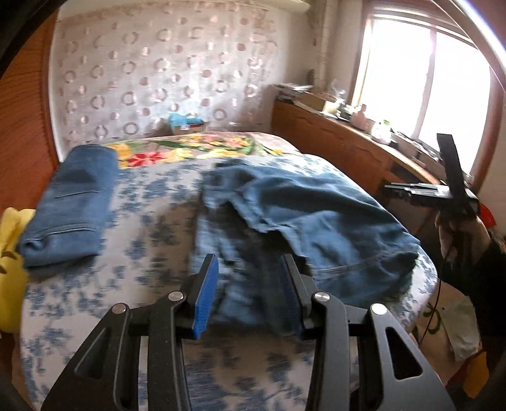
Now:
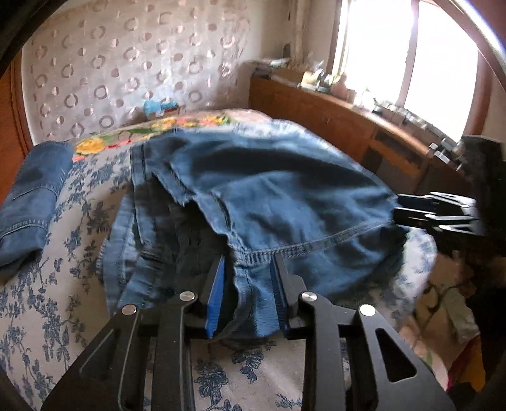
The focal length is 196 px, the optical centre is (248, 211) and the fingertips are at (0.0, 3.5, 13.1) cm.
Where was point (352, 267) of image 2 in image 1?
[375, 284]
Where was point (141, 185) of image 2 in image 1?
[215, 209]
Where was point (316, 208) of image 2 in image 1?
[353, 240]
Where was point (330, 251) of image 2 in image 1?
[363, 271]
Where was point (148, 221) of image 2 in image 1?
[228, 242]
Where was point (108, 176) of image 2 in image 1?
[164, 191]
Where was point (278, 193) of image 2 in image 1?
[329, 228]
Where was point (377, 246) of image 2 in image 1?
[394, 269]
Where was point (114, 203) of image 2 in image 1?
[176, 219]
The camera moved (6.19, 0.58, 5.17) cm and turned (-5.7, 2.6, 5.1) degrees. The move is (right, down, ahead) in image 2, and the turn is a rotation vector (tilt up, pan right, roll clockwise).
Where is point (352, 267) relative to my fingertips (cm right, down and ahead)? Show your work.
Match in image 1: (375, 284)
Lens distortion: too large to triangulate
Depth ~ 14.8 cm
Right of the camera ~ 9.0 cm
Down from the camera ~ 4.8 cm
From the fingertips = (right, down, depth) - fingertips = (9.0, 4.8, 14.8) - (0.0, 3.5, 13.1) = (9.0, 1.3, 1.7) cm
If I closed now, would that point be between the fingertips? no
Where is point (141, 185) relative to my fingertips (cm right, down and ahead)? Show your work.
Match in image 1: (215, 209)
Lens distortion: too large to triangulate
Depth ~ 18.3 cm
Right of the camera ~ -11.2 cm
Down from the camera ~ -2.8 cm
From the fingertips = (right, down, depth) - fingertips = (-11.2, -2.8, 18.3) - (0.0, 3.5, 13.1) = (-11.2, -6.3, 5.2) cm
If I closed now, would that point be between the fingertips? no
